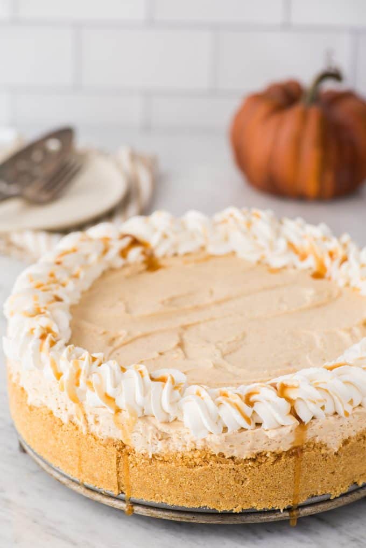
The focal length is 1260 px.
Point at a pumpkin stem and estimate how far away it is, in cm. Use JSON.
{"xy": [317, 83], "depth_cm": 108.6}
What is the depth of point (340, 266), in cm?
85.4
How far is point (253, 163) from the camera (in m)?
1.105
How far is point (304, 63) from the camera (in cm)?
125.7
